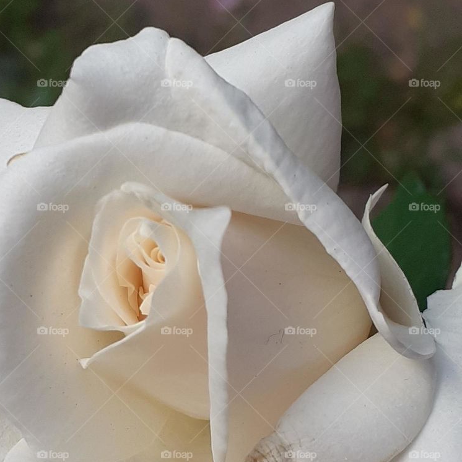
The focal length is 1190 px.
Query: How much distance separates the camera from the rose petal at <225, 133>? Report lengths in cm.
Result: about 17.7 centimeters
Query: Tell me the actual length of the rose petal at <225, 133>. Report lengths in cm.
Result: about 6.8 centimeters
